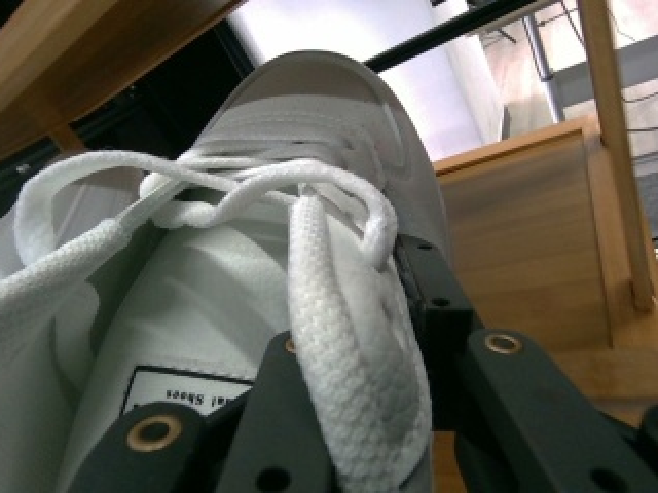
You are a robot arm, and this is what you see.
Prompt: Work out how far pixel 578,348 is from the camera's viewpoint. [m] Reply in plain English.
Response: Looking through the camera, pixel 578,348 is about 0.166 metres away.

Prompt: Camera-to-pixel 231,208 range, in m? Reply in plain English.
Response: Seen from the camera, pixel 231,208 lies at a depth of 0.121 metres.

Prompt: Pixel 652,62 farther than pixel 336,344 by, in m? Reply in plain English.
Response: Pixel 652,62 is more remote from the camera than pixel 336,344 by 1.402 metres.

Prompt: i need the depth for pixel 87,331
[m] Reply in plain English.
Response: The camera is separated from pixel 87,331 by 0.113 metres.

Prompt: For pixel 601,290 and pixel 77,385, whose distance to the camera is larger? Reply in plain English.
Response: Between pixel 601,290 and pixel 77,385, the object deeper in the scene is pixel 601,290.

